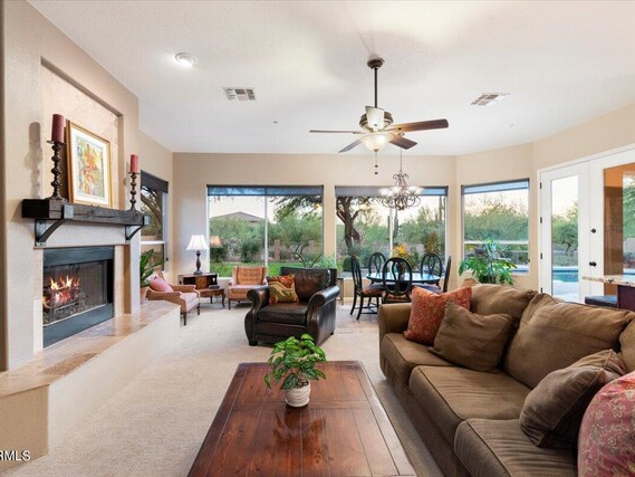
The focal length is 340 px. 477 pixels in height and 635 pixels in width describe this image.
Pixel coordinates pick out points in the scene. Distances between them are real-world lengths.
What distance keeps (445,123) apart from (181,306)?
4.10 meters

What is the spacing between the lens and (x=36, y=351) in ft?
8.18

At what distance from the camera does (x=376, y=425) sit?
5.41 feet

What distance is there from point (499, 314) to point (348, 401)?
128 cm

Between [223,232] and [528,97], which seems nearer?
[528,97]

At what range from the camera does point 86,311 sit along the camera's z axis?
3.15 m

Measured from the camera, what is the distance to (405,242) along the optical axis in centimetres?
707

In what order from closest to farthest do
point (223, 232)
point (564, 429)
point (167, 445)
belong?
point (564, 429) < point (167, 445) < point (223, 232)

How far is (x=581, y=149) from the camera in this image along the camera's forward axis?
5086 mm

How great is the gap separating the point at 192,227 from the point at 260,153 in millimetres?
1982

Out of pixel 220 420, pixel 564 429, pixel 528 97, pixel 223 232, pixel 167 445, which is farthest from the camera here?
pixel 223 232

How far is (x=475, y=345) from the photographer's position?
2.28 m

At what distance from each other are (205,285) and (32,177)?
3891 millimetres

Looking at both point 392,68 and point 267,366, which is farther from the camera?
point 392,68

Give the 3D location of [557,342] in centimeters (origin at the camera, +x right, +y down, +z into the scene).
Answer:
(131, 57, 189)

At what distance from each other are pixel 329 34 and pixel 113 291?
3.28 m

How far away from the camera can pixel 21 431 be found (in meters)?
1.95

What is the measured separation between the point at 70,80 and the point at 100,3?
2.76 ft

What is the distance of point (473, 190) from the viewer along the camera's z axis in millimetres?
6788

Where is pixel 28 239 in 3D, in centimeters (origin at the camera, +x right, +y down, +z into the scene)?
(-209, 1, 237)

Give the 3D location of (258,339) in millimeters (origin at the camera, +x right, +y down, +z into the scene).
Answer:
(-707, 1191, 3987)

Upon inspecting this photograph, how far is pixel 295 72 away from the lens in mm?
3389

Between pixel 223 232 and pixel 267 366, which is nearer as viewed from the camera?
pixel 267 366
